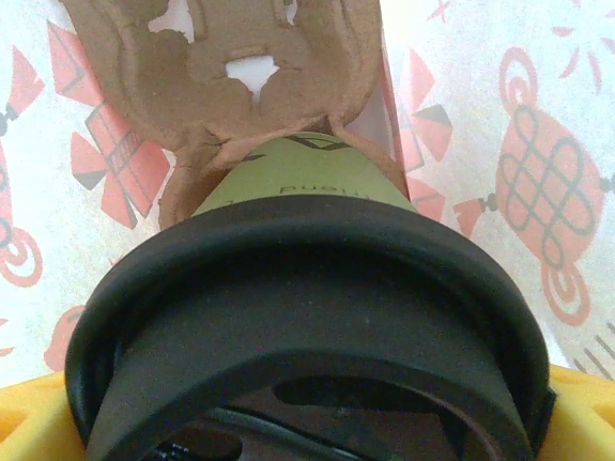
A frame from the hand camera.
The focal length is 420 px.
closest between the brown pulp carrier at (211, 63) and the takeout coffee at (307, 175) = The takeout coffee.
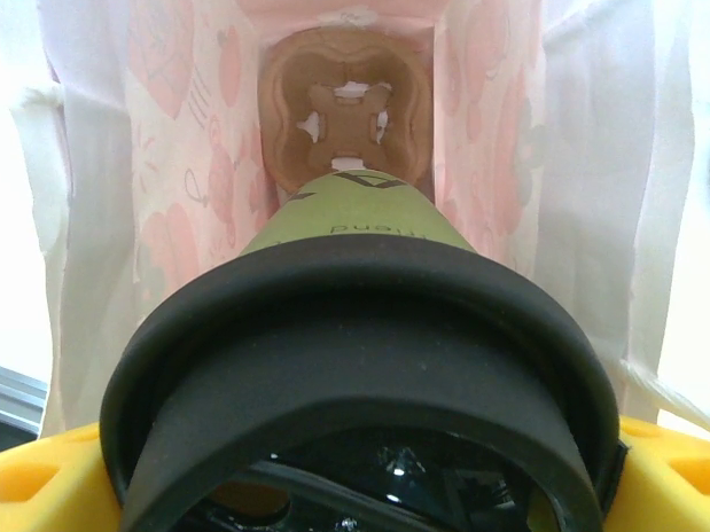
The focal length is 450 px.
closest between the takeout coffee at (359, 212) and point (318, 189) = The takeout coffee at (359, 212).
